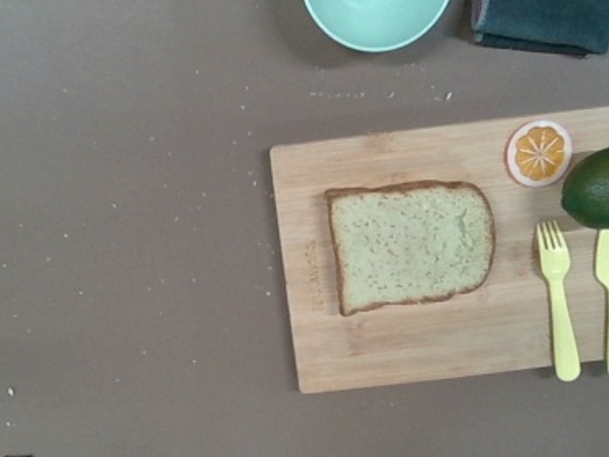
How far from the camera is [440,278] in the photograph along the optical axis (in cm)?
56.8

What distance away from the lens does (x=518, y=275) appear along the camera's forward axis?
589 mm

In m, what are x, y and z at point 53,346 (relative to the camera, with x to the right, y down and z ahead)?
(-0.247, 0.116, 0.603)

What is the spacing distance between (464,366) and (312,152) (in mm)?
250

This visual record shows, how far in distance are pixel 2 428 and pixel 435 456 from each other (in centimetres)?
44.2

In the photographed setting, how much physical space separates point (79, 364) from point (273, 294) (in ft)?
0.674

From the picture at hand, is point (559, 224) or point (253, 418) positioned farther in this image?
point (253, 418)

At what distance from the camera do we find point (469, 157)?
1.851ft

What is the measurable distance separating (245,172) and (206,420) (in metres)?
0.253

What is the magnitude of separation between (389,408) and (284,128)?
295 mm

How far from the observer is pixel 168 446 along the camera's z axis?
63.1 centimetres

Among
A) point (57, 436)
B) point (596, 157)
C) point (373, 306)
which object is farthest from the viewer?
point (57, 436)

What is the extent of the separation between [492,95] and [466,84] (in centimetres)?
2.6

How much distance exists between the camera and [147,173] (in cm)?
57.1

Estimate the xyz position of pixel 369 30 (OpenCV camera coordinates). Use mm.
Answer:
(54, -165, 532)

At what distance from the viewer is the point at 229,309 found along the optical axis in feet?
1.973

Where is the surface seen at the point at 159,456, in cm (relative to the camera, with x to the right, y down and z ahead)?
(-14.9, 23.3, 63.3)

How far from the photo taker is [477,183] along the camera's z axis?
569mm

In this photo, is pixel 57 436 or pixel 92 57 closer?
pixel 92 57

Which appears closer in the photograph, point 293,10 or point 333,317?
point 293,10

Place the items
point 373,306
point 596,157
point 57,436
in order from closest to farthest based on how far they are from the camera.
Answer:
point 596,157 → point 373,306 → point 57,436

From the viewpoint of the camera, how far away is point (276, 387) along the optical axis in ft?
2.036

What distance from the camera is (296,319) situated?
23.27 inches
